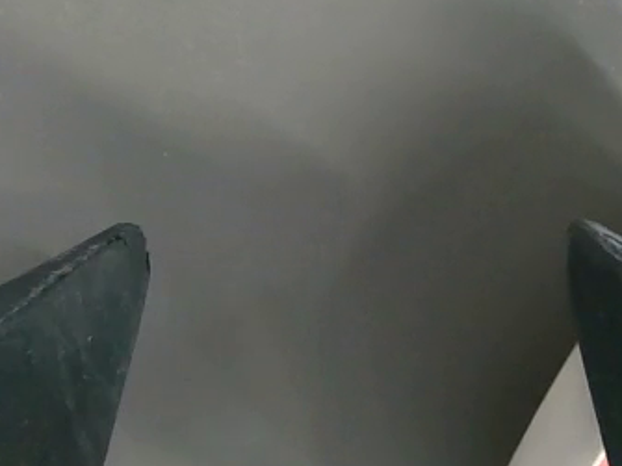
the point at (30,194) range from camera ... 16.7 centimeters
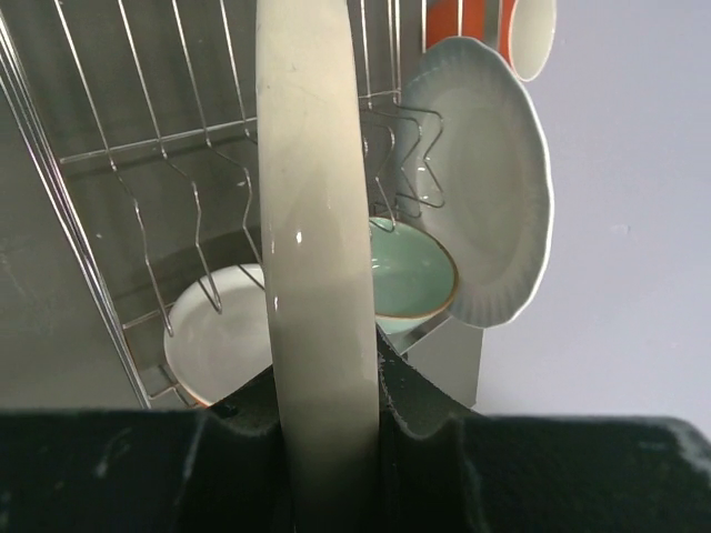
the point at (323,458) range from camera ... 6.9 centimeters
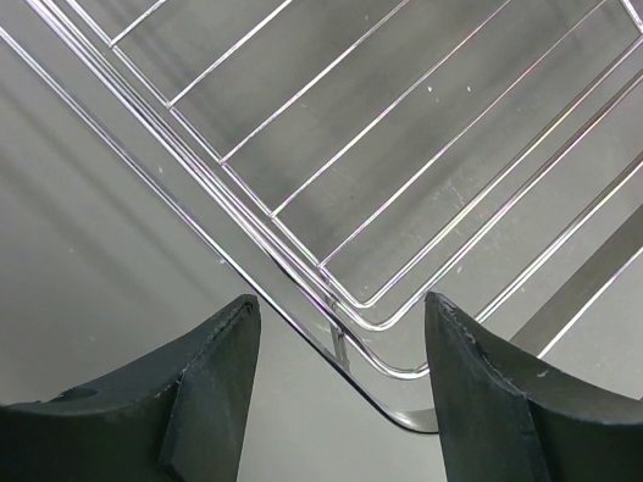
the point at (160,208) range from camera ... 21.5 centimeters
